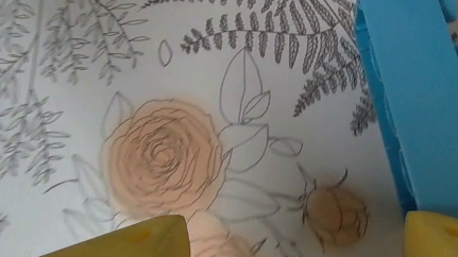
Is the blue lego seen at [431, 102] positioned less than 2 centimeters from the arm's fingertips? Return a boolean.
Answer: false
